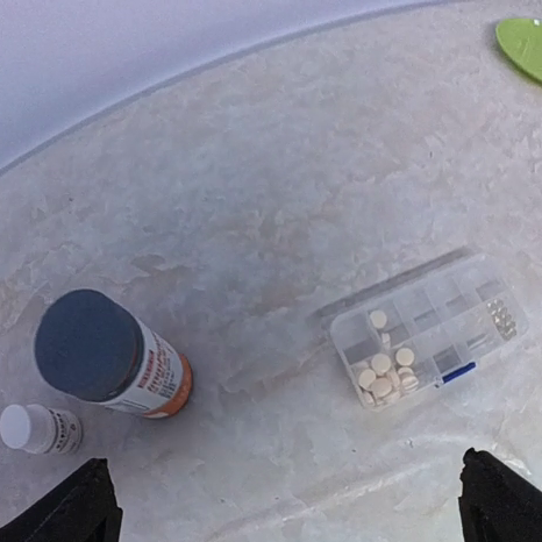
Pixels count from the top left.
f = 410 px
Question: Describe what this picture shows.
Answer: A gripper's two dark fingertips are over a pale, marbled surface holding two capped bottles, a clear divided box with pale tablets in it, and part of a green object.

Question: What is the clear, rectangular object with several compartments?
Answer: A plastic pill organizer

Question: Fingertips to the small white bottle at 38,430: how far (inches)? Roughly is fine.
Answer: approximately 8 inches

Question: Robot hand: nearer to the pills at 384,365 or to the point at 107,355?
Answer: the point at 107,355

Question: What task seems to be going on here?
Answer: Sorting or handling medicine

